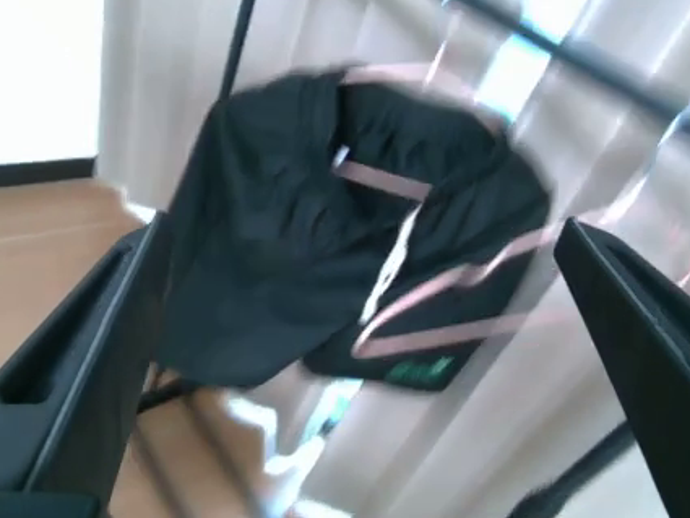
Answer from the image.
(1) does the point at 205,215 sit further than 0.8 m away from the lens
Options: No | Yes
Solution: No
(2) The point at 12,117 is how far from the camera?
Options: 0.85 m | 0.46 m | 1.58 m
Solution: 1.58 m
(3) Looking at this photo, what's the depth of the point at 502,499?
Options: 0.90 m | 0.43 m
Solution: 0.90 m
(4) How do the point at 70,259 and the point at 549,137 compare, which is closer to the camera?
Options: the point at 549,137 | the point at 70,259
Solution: the point at 549,137
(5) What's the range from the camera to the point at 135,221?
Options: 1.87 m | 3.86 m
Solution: 1.87 m
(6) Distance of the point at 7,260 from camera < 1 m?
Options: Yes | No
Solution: No
